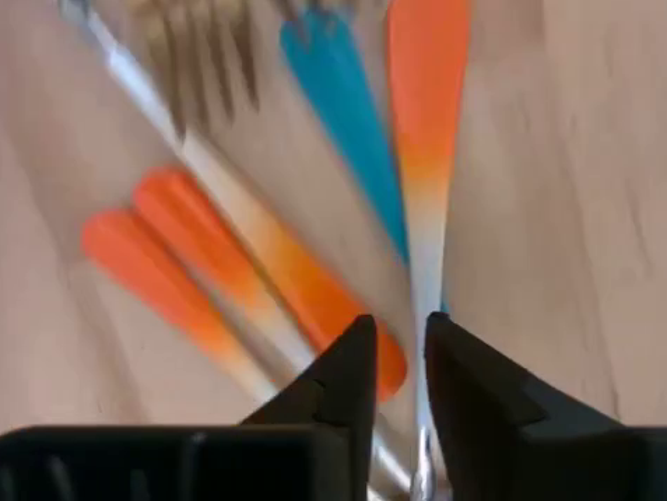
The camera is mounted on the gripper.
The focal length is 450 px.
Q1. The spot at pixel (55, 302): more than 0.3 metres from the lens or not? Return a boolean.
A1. False

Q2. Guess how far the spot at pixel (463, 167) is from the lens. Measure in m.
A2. 0.116 metres.

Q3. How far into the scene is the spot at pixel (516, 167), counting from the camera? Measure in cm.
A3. 11.5 centimetres.

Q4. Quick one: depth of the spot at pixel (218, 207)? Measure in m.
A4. 0.122 metres.

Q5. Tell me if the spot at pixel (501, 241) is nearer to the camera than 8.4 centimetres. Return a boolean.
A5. False

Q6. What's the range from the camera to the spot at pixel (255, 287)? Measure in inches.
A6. 4.9 inches.

